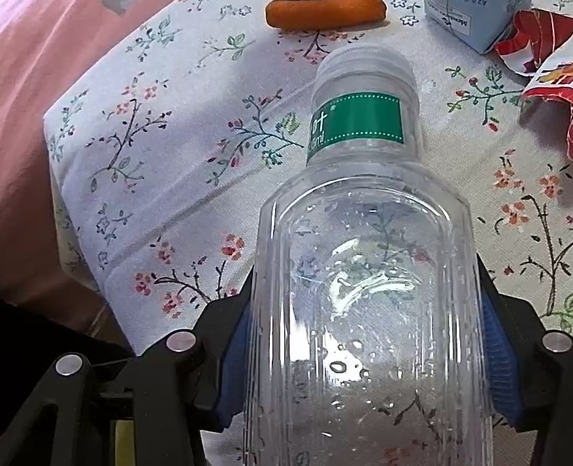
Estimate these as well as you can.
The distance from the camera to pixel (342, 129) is 4.5 in.
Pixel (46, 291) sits 13.9 in from the camera.
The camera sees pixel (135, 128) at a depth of 8.0 in.
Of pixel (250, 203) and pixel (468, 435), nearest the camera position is pixel (468, 435).
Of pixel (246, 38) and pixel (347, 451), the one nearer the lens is pixel (347, 451).
